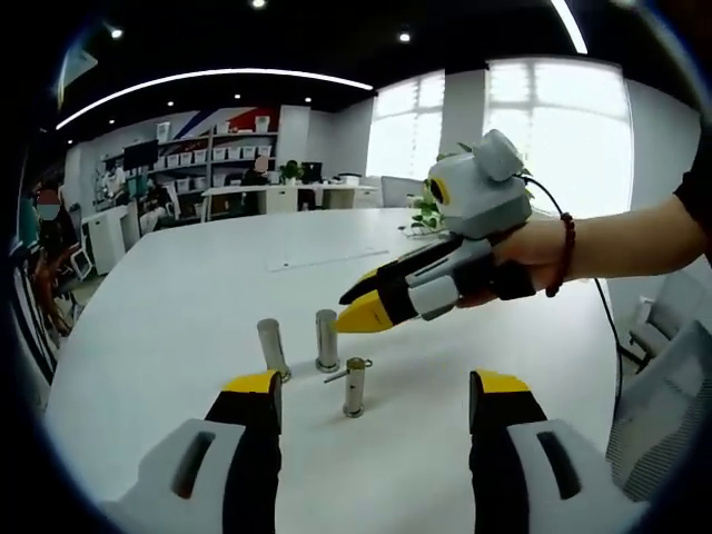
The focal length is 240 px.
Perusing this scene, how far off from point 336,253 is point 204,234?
1.589 ft

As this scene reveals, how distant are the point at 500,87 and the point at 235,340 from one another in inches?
129.92

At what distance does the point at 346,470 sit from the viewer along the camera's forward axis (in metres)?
0.128

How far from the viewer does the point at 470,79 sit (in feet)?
6.992

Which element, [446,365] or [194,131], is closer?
[446,365]

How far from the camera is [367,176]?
4.428 m

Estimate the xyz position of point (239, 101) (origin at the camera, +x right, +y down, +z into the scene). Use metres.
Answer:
(-3.053, -3.956, 3.804)

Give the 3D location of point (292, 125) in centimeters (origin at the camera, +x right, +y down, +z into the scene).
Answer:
(-188.0, -350.2, 465.2)

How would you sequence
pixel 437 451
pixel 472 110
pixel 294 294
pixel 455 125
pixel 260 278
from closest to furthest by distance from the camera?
pixel 437 451 < pixel 294 294 < pixel 260 278 < pixel 472 110 < pixel 455 125

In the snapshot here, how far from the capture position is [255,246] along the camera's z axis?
55.0 cm

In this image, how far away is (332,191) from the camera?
380.5 centimetres

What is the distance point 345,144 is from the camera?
5.004m

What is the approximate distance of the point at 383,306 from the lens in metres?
0.175

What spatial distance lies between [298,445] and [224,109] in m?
6.200

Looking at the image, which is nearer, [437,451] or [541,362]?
[437,451]

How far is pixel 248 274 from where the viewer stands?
0.407 metres

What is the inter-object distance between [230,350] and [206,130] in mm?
5904
